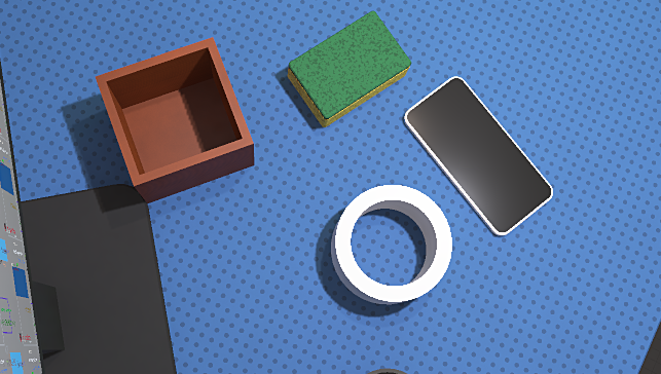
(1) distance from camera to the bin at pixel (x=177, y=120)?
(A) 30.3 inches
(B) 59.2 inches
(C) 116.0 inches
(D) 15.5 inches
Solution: (A) 30.3 inches
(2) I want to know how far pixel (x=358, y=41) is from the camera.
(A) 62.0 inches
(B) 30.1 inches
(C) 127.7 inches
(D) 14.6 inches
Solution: (B) 30.1 inches
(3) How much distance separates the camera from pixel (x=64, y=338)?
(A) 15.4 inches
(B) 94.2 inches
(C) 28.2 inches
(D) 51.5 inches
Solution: (C) 28.2 inches
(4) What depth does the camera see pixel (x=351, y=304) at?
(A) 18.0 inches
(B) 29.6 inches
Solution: (B) 29.6 inches
